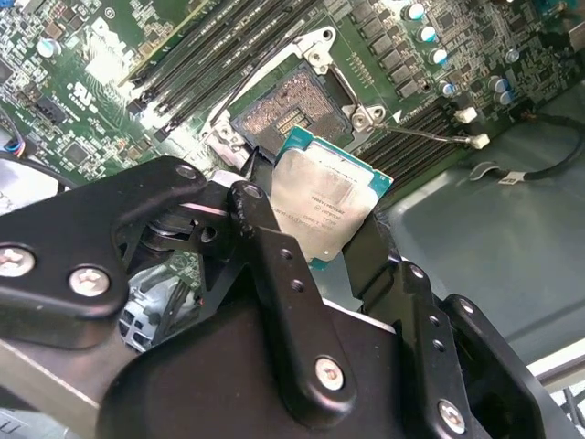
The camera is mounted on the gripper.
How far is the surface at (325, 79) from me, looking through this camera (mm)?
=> 217 mm.
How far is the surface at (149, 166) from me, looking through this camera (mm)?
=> 100 mm.
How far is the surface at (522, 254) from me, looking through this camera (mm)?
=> 170 mm.
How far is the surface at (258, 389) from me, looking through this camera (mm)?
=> 62 mm.
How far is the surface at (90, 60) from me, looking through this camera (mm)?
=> 208 mm.
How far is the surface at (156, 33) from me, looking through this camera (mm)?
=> 203 mm.
